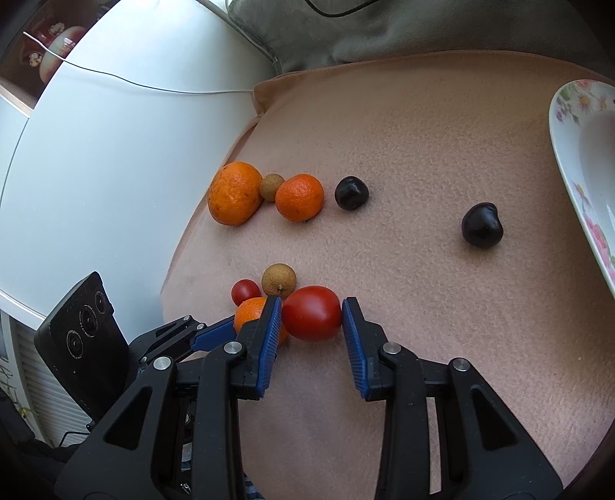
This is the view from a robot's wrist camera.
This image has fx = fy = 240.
<question>In camera depth, does carrying the glossy red tomato seen at <310, 311> to the big orange seen at <300, 197> take it farther from the lens or closer to the lens?</question>
<answer>Farther.</answer>
<question>In the image, going from the glossy red tomato seen at <310, 311> to the big orange seen at <300, 197>, is the direction up or down?</question>
<answer>Up.</answer>
<question>Does the big orange seen at <300, 197> measure less than 8 cm in width? Write 1 for yes and 0 for no.</question>
<answer>1</answer>
